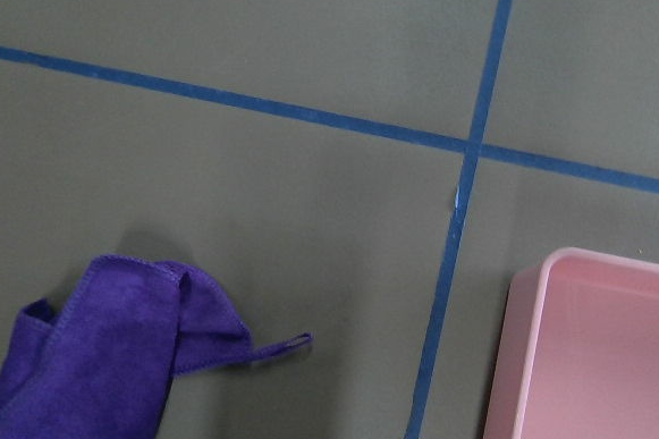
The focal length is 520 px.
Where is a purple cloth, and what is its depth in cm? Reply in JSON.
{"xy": [83, 382], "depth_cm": 33.5}
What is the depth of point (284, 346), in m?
0.372
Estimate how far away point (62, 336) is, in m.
0.324
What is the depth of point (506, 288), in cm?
37.3
